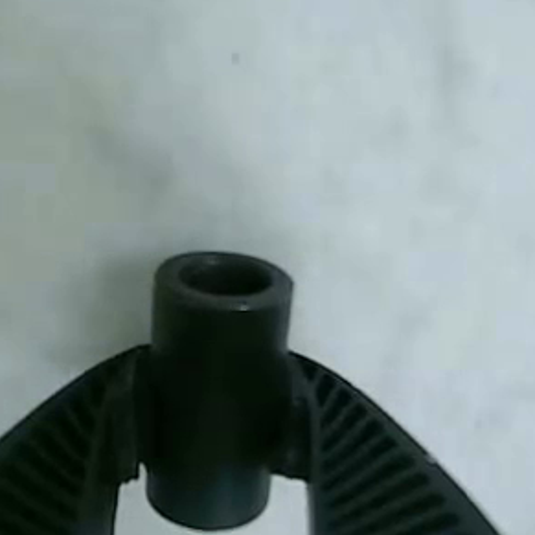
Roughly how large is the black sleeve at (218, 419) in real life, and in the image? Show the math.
True size ≈ 4.4 cm
Opposite edges: (212, 531), (229, 252)
Apparent size = sqrt((229 - 212)^2 + (531 - 252)^2) = 280 px
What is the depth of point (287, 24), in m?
0.13
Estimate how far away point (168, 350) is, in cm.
12.2
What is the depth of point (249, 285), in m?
0.13
